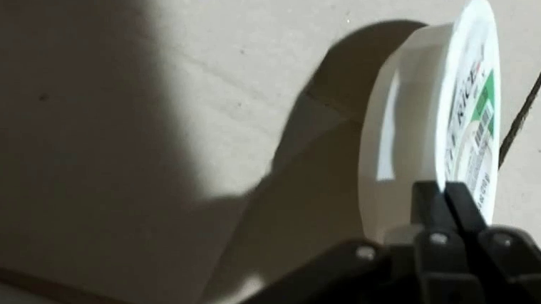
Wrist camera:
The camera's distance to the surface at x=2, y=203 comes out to 225 mm.
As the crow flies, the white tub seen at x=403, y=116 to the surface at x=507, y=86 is 131 mm.
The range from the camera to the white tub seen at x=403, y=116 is 169 mm.
